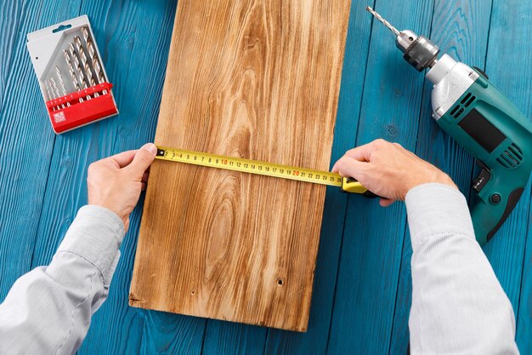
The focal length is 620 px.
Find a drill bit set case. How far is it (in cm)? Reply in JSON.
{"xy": [71, 74], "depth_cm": 89.4}
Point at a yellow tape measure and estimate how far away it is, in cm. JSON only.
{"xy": [261, 168], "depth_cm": 80.3}
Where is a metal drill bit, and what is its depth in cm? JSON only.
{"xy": [93, 57], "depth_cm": 89.9}
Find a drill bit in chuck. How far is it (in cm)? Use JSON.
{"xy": [412, 45], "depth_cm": 85.9}
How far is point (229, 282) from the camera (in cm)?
79.9
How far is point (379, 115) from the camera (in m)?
0.92
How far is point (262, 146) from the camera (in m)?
0.81
